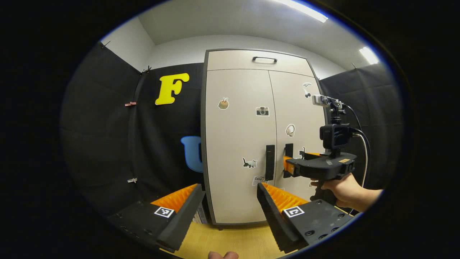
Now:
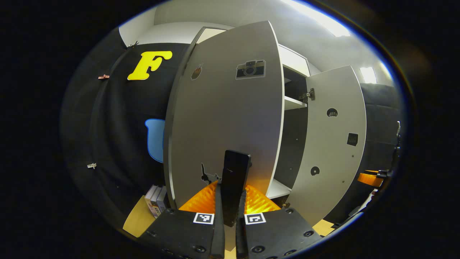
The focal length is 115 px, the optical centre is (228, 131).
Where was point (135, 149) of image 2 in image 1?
[174, 163]
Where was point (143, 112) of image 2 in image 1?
[178, 131]
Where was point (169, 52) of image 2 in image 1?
[186, 74]
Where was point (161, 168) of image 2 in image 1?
[200, 177]
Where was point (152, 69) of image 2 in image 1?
[175, 92]
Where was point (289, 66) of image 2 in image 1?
[293, 72]
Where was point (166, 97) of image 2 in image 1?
[195, 116]
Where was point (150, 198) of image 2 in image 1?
hidden
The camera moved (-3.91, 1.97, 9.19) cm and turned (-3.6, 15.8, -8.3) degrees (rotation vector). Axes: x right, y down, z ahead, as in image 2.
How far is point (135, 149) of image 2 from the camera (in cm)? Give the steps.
Match in image 1: (174, 163)
Lens distortion: too large to triangulate
Depth by eye ~ 56.6 cm
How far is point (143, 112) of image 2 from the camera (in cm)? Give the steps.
Match in image 1: (178, 131)
Lens distortion: too large to triangulate
Depth by eye ~ 57.3 cm
